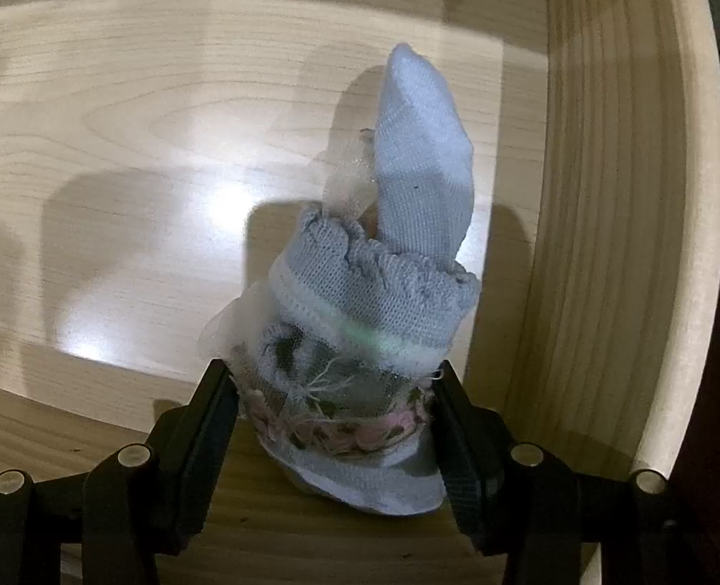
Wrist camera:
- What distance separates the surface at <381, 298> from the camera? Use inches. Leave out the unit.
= 3.8
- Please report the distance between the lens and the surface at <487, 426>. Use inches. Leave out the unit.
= 3.9
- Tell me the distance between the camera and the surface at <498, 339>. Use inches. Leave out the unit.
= 6.2
